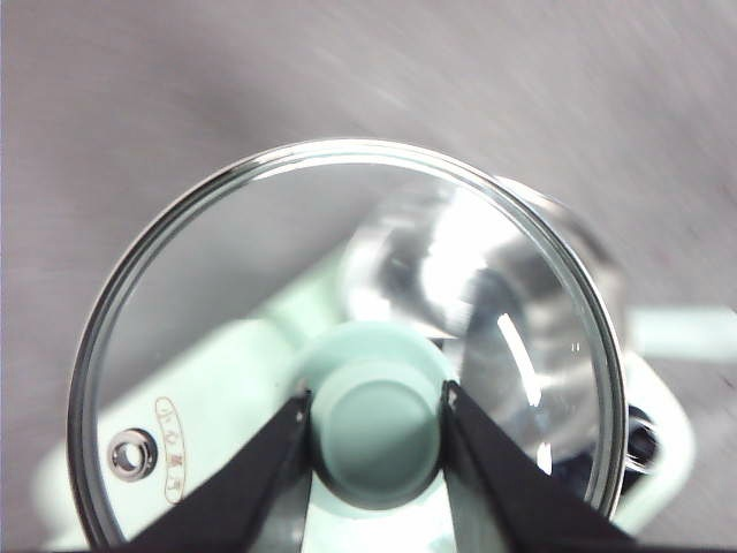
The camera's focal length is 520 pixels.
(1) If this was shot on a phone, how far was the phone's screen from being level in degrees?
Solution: 13
